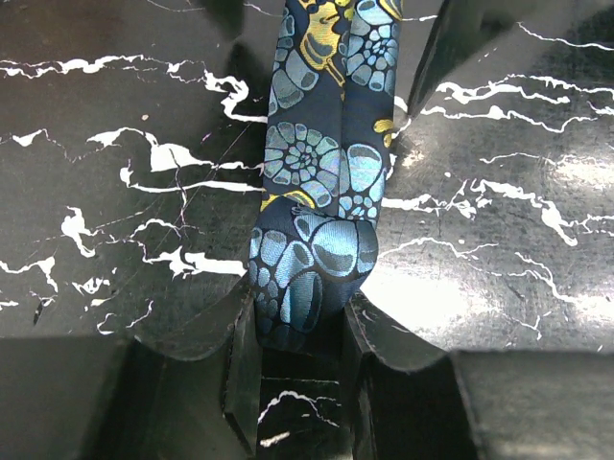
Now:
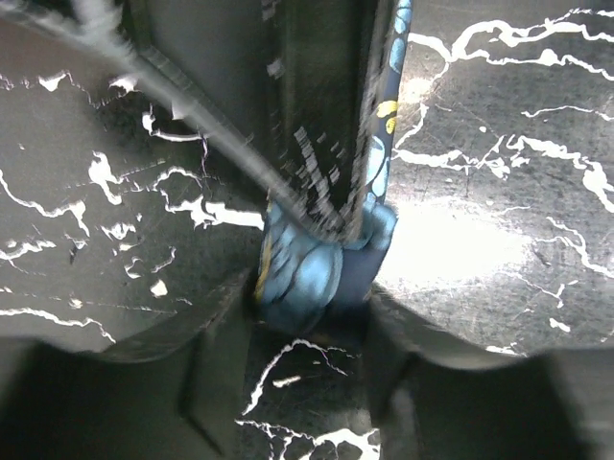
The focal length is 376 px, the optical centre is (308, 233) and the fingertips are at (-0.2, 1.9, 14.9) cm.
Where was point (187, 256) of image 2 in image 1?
[165, 308]
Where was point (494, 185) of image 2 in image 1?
[464, 225]
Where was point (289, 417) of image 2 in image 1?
out of view
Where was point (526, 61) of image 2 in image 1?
[477, 116]
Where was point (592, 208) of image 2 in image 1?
[553, 242]
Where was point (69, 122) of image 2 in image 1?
[42, 176]
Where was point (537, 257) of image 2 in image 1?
[511, 291]
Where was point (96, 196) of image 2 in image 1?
[67, 250]
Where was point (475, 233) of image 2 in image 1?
[451, 271]
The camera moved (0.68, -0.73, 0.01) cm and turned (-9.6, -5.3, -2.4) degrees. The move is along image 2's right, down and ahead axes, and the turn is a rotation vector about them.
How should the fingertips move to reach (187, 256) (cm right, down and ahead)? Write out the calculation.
Match in image 1: (165, 308)
Lens distortion: small
Corrected for the turn = (165, 308) rotated by (9.6, 5.3, 2.4) degrees = (204, 238)
Parallax in y = 238 - 256 = -18 px
Pixels from centre = 238 - 233 = 5 px
Depth = (focal length * move down - pixels from centre * move ahead) / parallax = (376 * (-0.73) - 5 * 0.01) / (-18) = (-274.48 - 0.05) / (-18) = -274.53 / (-18) = 15.3 cm
Right of the camera = (x - centre x) * depth / focal length = (187 - 308) * 15.3 / 376 = -4.9 cm
Down from the camera = (y - centre y) * depth / focal length = (256 - 233) * 15.3 / 376 = 0.9 cm
From the fingertips = (right, down, depth) - fingertips = (-4.9, 0.9, 15.3) - (-0.2, 1.9, 14.9) = (-4.7, -1.0, 0.4) cm
Between the fingers? maybe
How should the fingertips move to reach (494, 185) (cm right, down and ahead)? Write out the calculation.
Match in image 1: (464, 225)
Lens distortion: small
Corrected for the turn = (464, 225) rotated by (9.6, 5.3, 2.4) degrees = (511, 167)
Parallax in y = 167 - 185 = -18 px
Pixels from centre = 167 - 233 = -66 px
Depth = (focal length * move down - pixels from centre * move ahead) / parallax = (376 * (-0.73) - (-66) * 0.01) / (-18) = (-274.48 - (-0.66)) / (-18) = -273.82 / (-18) = 15.2 cm
Right of the camera = (x - centre x) * depth / focal length = (494 - 308) * 15.2 / 376 = 7.5 cm
Down from the camera = (y - centre y) * depth / focal length = (185 - 233) * 15.2 / 376 = -1.9 cm
From the fingertips = (right, down, depth) - fingertips = (7.5, -1.9, 15.2) - (-0.2, 1.9, 14.9) = (7.7, -3.8, 0.3) cm
Between the fingers? no
